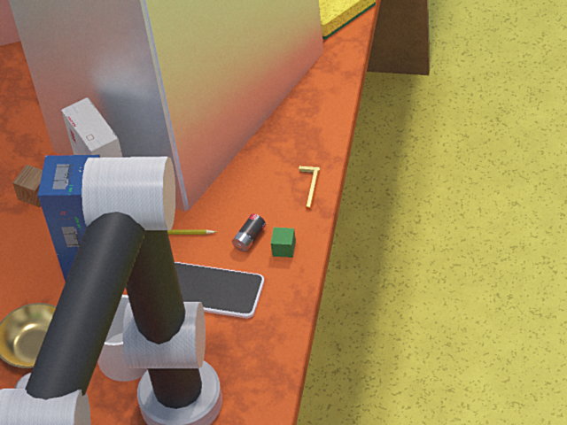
the cube at (283, 242) span across = 0.03 m
